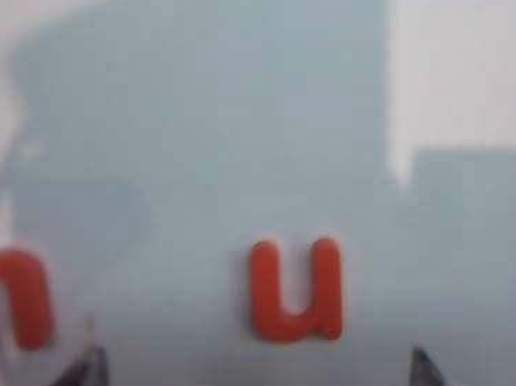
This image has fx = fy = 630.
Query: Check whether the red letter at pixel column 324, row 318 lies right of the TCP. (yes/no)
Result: yes
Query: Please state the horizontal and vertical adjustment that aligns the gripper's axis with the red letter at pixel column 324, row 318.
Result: right by 0.010 meters, down by 0.041 meters
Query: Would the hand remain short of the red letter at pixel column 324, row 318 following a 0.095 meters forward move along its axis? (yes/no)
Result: no
